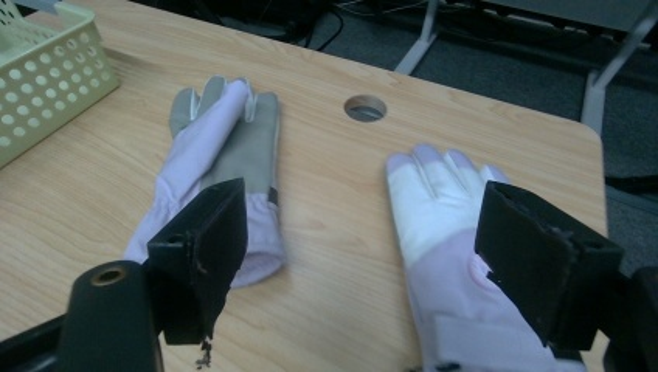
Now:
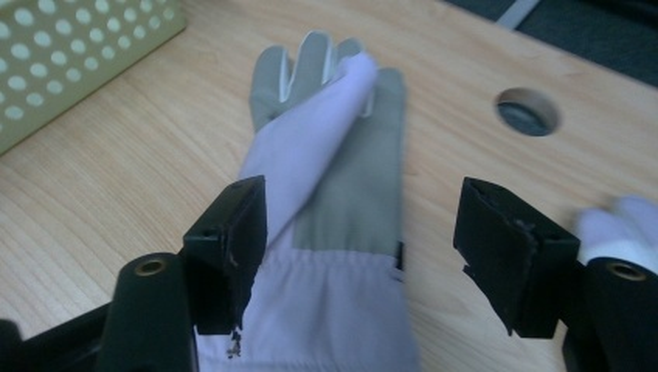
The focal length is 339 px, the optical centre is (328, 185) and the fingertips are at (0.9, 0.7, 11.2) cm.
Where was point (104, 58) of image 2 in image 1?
[57, 109]
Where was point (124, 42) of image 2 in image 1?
[72, 97]
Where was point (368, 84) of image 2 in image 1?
[240, 96]
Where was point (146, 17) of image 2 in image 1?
[88, 79]
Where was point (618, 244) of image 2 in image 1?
[404, 166]
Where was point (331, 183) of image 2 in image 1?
[224, 159]
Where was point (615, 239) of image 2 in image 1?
[403, 164]
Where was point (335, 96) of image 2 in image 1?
[219, 108]
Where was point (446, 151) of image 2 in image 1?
[310, 138]
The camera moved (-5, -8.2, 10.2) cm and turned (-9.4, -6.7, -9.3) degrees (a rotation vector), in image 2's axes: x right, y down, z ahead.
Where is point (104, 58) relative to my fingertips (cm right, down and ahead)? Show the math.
In image 1: (57, 109)
Lens distortion: small
Without the rotation = (57, 109) rotated by (9.4, 6.7, 9.3) degrees = (122, 17)
Shift in y = 17 - 58 = -41 px
Pixels from centre = 17 - 185 = -168 px
Depth = (focal length · move down - pixels from centre · move ahead) / shift = (339 · (-8.2) - (-168) · 10.2) / (-41) = (-2779.8 - (-1713.6)) / (-41) = -1066.2 / (-41) = 26.0 cm
Right of the camera ≈ -17.3 cm
Down from the camera ≈ -10.0 cm
Offset = (right, down, depth) - fingertips = (-17.3, -10.0, 26.0) - (0.9, 0.7, 11.2) = (-18.2, -10.7, 14.8) cm
Would closing now pinch that exact spot? no
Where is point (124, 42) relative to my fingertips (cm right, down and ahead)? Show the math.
In image 1: (72, 97)
Lens distortion: small
Without the rotation = (72, 97) rotated by (9.4, 6.7, 9.3) degrees = (136, 6)
Shift in y = 6 - 42 = -36 px
Pixels from centre = 6 - 185 = -179 px
Depth = (focal length · move down - pixels from centre · move ahead) / shift = (339 · (-8.2) - (-179) · 10.2) / (-36) = (-2779.8 - (-1825.8)) / (-36) = -954 / (-36) = 26.5 cm
Right of the camera ≈ -16.1 cm
Down from the camera ≈ -11.3 cm
Offset = (right, down, depth) - fingertips = (-16.1, -11.3, 26.5) - (0.9, 0.7, 11.2) = (-17.0, -12.0, 15.3) cm
Would closing now pinch that exact spot? no
